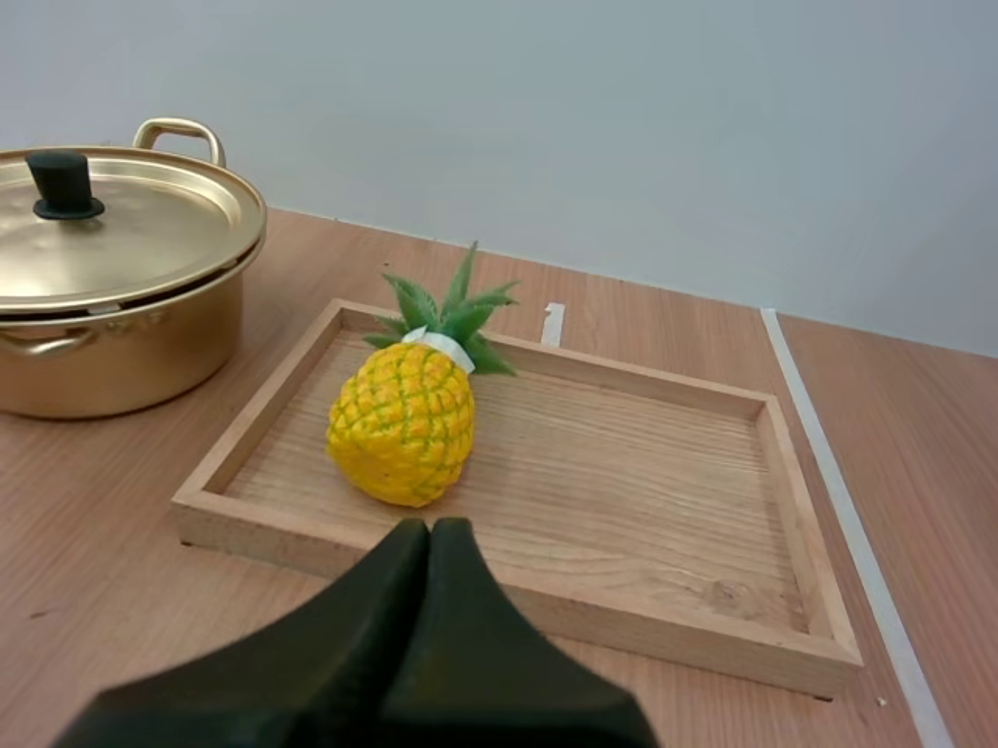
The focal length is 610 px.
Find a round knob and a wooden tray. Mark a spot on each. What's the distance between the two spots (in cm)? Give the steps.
Round knob: at (60, 172), depth ≈ 26.4 cm
Wooden tray: at (635, 502), depth ≈ 28.6 cm
Gap across the image ≈ 29.9 cm
Depth gap = 28.6 − 26.4 = 2.2 cm
Straight-line distance = √(gap across the image² + depth gap²) = √(29.9² + 2.2²) = 30.0 cm
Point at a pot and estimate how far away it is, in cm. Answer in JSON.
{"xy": [122, 265], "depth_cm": 25.9}
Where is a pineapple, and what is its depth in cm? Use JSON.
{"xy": [399, 435], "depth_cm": 22.6}
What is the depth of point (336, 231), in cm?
47.9
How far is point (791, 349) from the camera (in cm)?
43.9
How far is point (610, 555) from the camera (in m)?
0.259
